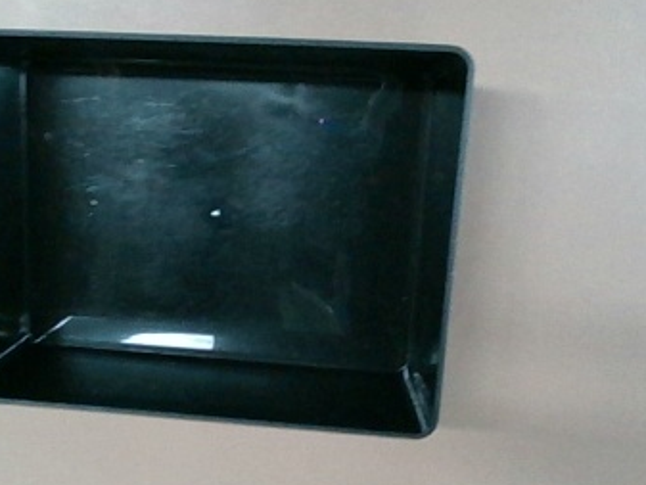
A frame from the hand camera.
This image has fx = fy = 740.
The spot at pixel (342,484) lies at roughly 58.6 cm from the camera.
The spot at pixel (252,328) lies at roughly 56.3 cm from the camera.
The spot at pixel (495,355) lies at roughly 57.0 cm from the camera.
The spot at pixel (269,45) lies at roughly 47.3 cm from the camera.
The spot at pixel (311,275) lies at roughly 55.6 cm from the camera.
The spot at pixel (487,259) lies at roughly 56.0 cm from the camera.
